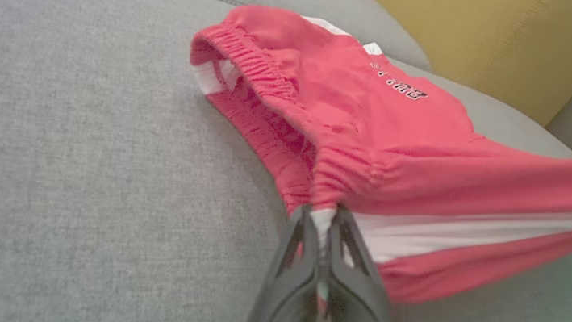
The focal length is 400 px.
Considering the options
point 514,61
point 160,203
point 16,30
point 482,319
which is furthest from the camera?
point 514,61

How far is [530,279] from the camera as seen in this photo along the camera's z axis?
0.239m

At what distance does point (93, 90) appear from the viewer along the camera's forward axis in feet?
0.676

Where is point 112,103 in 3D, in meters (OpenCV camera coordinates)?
(-0.085, -0.028, 0.204)

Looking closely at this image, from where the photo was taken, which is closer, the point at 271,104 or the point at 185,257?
the point at 185,257

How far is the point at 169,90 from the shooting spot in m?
0.229

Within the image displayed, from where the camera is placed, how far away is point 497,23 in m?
0.737

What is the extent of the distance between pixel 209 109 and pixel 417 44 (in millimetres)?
717

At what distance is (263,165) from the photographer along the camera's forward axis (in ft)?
0.694

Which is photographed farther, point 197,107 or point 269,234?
point 197,107

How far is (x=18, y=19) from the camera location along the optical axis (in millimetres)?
230

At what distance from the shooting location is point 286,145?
0.200 m

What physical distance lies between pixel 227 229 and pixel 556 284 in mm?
229

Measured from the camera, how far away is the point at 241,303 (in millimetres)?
154

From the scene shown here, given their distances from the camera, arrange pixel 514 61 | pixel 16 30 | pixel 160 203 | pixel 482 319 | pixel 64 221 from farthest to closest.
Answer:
1. pixel 514 61
2. pixel 16 30
3. pixel 482 319
4. pixel 160 203
5. pixel 64 221

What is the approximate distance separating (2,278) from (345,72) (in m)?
0.190

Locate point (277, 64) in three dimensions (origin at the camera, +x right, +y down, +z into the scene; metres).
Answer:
(-0.004, -0.049, 0.209)

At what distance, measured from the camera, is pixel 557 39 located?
72.4 centimetres

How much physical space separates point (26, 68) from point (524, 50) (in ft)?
2.639

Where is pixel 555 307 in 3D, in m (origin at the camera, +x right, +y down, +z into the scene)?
(0.173, 0.094, 0.232)

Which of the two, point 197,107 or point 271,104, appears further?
point 197,107

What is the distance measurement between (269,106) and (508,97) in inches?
30.42

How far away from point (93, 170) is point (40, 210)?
27 mm
